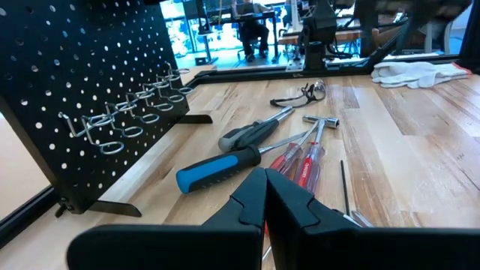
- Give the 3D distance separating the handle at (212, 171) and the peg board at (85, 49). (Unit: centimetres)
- 22.1 cm
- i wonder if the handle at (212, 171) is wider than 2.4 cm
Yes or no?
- yes
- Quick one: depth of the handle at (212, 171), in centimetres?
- 33.1 cm
